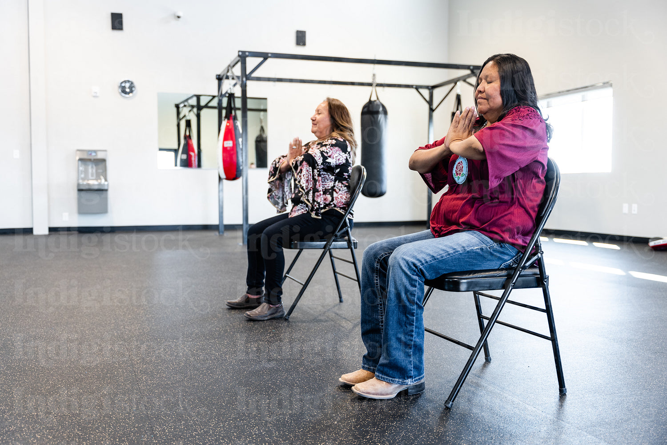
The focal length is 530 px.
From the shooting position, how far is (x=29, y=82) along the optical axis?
7285 millimetres

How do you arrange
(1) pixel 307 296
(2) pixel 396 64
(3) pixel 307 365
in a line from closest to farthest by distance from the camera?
1. (3) pixel 307 365
2. (1) pixel 307 296
3. (2) pixel 396 64

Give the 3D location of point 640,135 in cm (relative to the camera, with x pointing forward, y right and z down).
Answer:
(614, 355, -100)

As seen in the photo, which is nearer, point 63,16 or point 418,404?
point 418,404

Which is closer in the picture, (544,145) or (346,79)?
(544,145)

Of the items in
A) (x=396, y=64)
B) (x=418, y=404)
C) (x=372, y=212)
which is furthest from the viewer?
(x=372, y=212)

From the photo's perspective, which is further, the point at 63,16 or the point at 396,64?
the point at 63,16

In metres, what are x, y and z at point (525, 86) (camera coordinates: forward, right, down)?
(1.75, 0.63, -0.45)

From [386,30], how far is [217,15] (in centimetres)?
274

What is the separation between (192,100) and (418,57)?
12.7ft

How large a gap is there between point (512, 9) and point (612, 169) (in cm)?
285

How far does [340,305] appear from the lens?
3184mm

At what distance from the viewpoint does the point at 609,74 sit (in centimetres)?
642

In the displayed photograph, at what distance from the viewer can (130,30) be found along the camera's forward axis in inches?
301

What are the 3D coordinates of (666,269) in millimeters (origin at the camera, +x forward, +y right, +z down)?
(4473, 2804, 395)

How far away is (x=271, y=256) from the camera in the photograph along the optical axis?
9.14ft

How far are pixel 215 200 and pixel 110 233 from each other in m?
1.58

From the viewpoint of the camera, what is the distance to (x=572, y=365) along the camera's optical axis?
6.98 feet

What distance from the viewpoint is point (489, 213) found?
1.76m

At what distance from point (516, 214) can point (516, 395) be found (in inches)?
24.7

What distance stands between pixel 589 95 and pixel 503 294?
620cm

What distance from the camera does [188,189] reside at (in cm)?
805

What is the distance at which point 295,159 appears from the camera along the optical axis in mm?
2900
